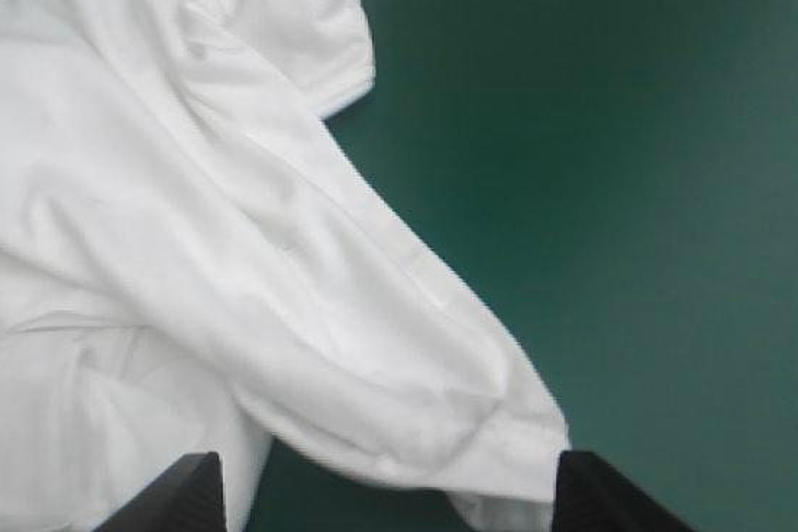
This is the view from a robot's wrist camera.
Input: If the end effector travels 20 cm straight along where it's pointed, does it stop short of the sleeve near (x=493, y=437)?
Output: No.
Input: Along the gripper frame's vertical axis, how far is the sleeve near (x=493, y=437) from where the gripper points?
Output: Down by 3.3 cm.
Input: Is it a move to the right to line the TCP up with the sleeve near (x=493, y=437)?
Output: Yes.
